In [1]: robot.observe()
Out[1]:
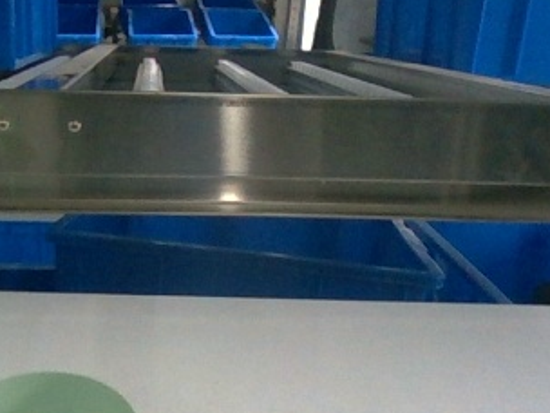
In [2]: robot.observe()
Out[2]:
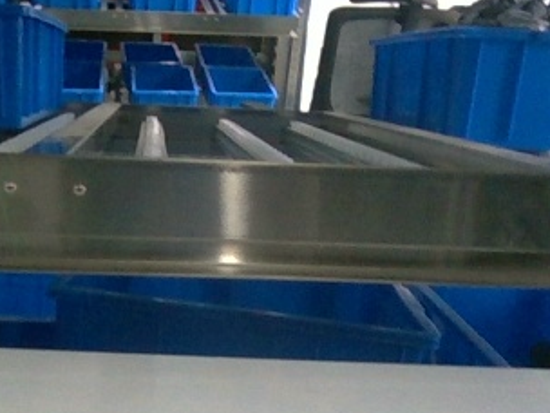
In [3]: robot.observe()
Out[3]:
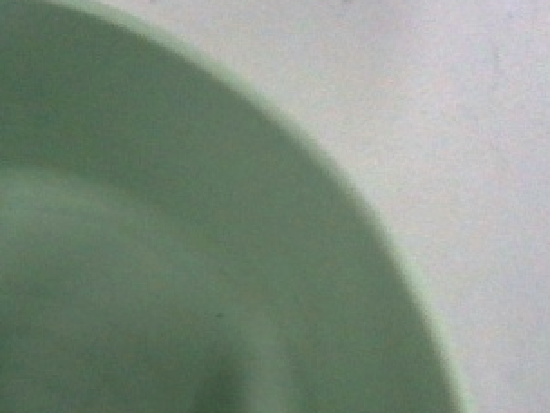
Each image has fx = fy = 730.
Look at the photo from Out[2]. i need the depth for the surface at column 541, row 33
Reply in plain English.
Maybe 114.0 centimetres.
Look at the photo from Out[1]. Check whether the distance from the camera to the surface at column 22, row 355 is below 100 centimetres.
Yes
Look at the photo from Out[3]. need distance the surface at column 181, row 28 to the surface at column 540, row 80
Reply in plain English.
Roughly 5.8 centimetres.
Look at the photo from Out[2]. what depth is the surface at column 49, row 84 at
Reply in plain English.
123.6 centimetres.
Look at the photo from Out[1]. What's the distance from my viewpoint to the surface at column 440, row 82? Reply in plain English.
Estimated at 97.3 centimetres.
